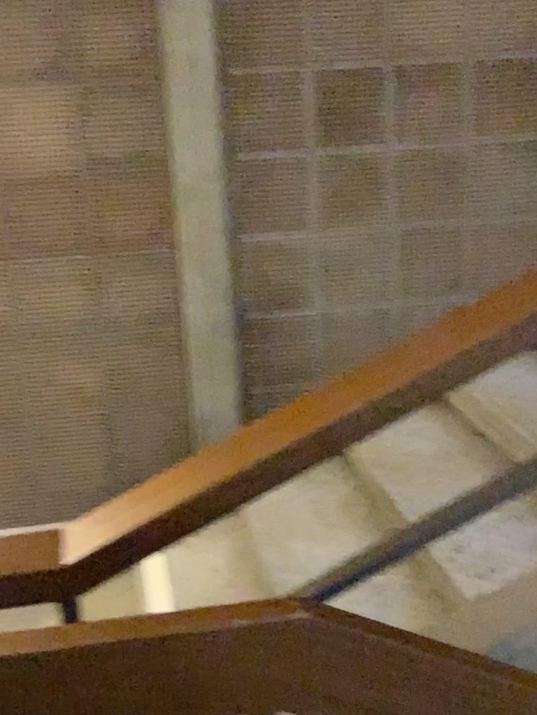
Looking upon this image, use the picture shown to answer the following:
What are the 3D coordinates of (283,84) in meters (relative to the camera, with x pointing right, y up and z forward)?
(0.04, 0.84, 3.55)

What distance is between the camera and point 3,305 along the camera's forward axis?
3.57m

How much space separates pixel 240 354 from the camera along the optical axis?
12.2 ft

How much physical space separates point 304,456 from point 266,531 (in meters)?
1.56

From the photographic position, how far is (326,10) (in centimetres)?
352

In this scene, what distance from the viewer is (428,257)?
3.74 m

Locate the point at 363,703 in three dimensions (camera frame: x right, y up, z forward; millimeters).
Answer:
(104, -380, 1240)

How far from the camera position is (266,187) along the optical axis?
3.62m

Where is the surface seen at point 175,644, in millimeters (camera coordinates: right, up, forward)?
(-98, -301, 1189)

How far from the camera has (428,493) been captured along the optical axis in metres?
2.84

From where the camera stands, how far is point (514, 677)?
4.28 feet

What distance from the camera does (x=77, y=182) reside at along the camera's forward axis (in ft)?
11.5

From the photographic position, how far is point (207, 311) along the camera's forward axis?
366 centimetres
